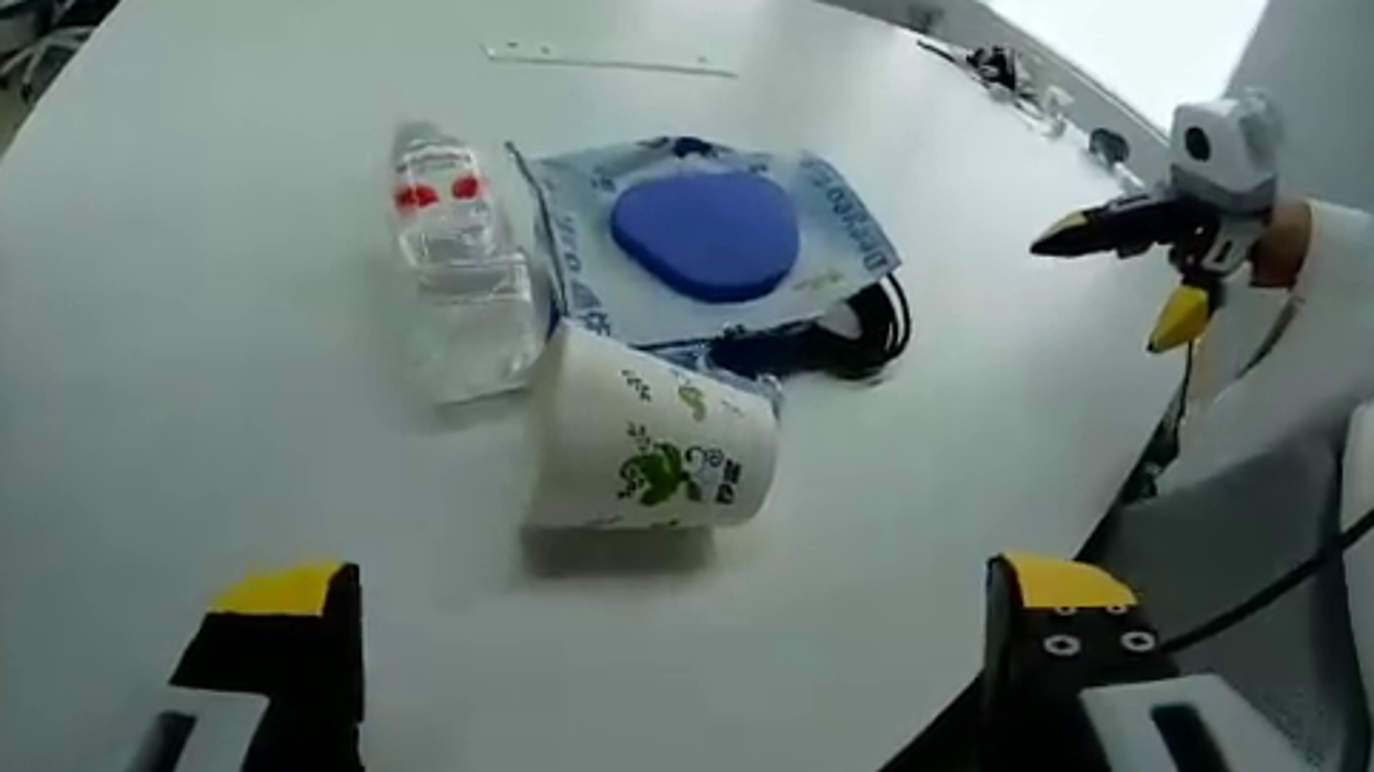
Judging by the image, how wide do you think the paper cup near (651, 445) is, in cm? Reply in plain English.
Answer:
Something like 5.7 centimetres.
Depth estimate for the paper cup near (651, 445), please. Use cm. Reply in plain English.
Answer:
About 18.8 centimetres from the camera.
